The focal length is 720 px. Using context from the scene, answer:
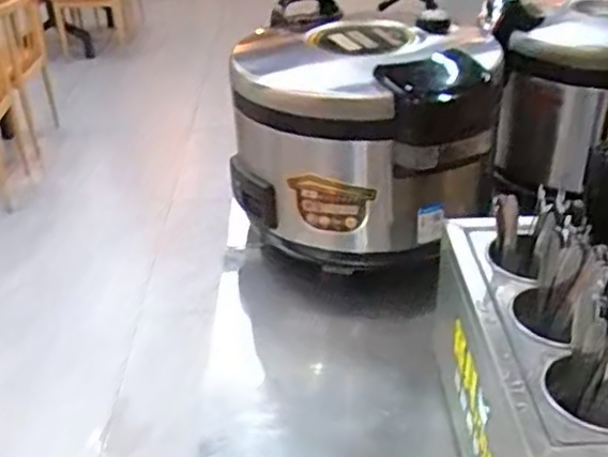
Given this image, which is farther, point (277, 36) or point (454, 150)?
point (277, 36)

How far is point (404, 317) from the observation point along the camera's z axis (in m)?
1.200

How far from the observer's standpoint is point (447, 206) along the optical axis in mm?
1123

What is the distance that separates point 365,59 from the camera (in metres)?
1.104

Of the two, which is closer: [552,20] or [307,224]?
[307,224]

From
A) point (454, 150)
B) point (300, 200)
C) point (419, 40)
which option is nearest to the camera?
point (454, 150)

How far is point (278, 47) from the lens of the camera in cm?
133.2

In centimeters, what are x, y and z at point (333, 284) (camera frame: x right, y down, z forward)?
(5.1, 9.6, 124.7)

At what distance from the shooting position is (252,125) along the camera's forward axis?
1.162m

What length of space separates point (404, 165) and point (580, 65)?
1.197ft

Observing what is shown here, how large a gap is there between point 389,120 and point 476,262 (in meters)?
0.270

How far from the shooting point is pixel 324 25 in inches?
49.95

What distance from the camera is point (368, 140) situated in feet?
3.438

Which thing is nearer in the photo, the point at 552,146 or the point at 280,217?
the point at 280,217

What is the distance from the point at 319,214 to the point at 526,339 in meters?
0.483

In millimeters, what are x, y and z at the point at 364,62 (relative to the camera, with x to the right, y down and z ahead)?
(93, -255, 1106)

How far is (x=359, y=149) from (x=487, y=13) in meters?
0.407

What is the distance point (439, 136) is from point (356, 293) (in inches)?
13.40

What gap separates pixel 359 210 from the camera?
1107 mm

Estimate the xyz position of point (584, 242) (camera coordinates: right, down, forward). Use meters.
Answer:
(0.300, 0.015, 0.769)

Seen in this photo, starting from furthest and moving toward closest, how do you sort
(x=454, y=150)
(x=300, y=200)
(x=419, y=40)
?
(x=419, y=40) > (x=300, y=200) > (x=454, y=150)

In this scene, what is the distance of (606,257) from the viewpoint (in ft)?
2.416

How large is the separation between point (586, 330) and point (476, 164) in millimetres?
391
